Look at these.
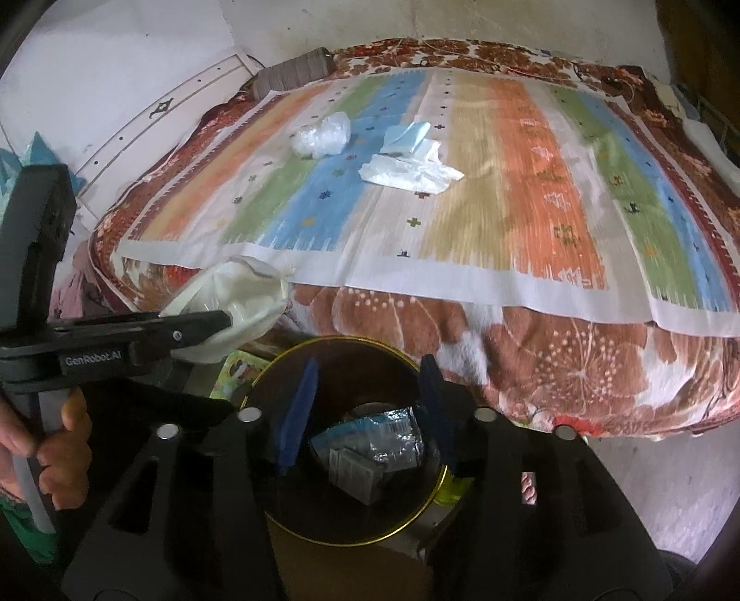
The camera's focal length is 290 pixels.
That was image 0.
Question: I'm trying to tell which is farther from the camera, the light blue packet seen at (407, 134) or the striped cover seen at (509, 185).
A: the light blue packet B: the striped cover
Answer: A

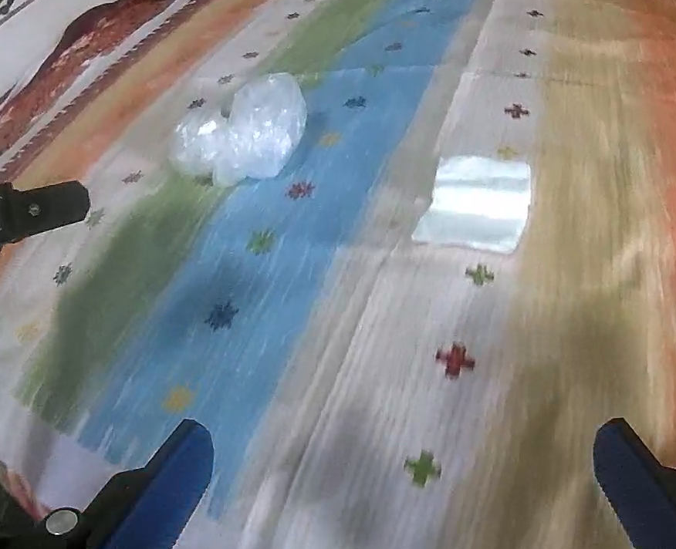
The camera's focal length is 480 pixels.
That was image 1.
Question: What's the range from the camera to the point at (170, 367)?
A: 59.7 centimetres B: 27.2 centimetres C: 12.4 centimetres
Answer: B

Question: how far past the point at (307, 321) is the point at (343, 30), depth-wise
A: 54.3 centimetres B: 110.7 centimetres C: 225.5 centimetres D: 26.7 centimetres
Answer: D

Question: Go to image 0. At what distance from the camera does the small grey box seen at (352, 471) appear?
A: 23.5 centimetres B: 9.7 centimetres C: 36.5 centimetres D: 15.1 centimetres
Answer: C

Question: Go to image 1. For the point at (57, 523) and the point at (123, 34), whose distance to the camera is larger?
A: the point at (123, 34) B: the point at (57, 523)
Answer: A

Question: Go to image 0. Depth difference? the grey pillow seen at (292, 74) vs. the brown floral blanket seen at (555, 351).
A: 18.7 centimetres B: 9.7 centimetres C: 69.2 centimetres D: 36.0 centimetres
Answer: C

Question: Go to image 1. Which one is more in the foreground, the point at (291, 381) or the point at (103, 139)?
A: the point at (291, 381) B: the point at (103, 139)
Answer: A

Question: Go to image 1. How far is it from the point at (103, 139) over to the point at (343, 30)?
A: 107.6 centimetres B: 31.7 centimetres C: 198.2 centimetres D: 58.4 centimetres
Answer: B

